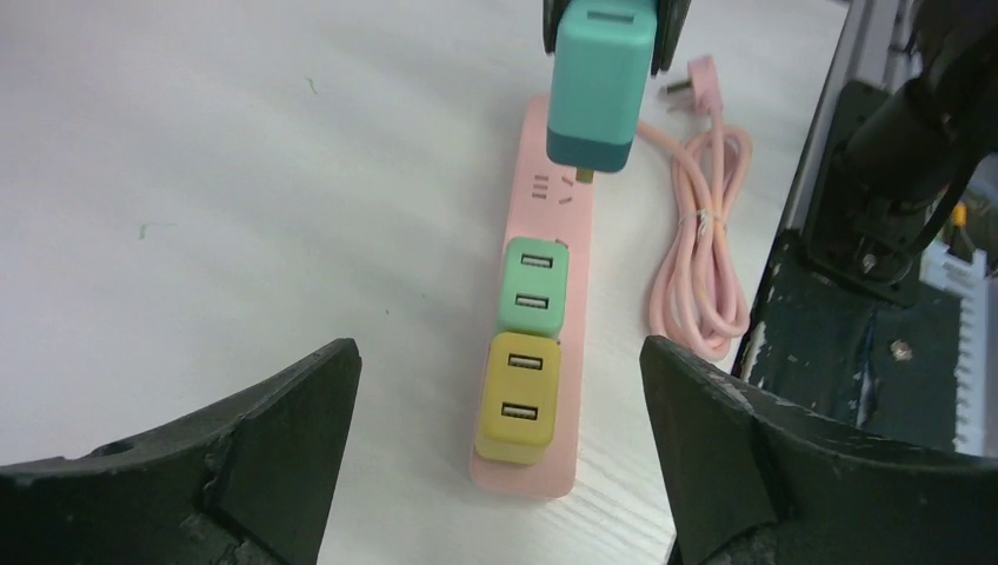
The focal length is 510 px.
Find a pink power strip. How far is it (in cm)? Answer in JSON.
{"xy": [536, 175], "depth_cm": 28.0}
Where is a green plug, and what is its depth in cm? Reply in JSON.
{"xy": [533, 286], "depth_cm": 19.5}
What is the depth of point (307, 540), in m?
0.110
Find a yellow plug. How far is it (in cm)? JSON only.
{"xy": [517, 398], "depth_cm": 17.4}
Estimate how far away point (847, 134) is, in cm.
35.5
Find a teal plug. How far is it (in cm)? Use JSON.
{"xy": [599, 82], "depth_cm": 13.9}
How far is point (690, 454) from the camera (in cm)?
11.2
